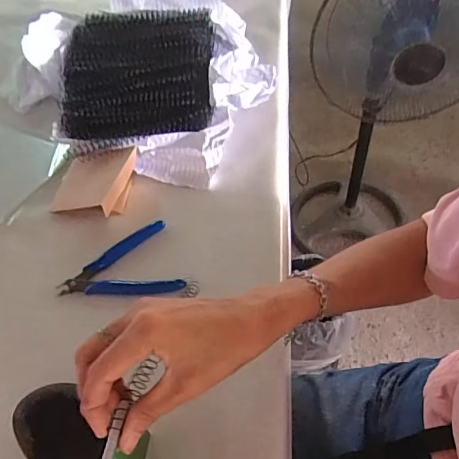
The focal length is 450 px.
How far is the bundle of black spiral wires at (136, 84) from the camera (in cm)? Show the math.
Edge pixels: (62, 77), (209, 77)
Real span ~ 18.3 cm
Span in the image = 209 - 62 = 147 px
Distance = focal length * real span / span in the image = 450 * 18.3 / 147 = 56.0 cm
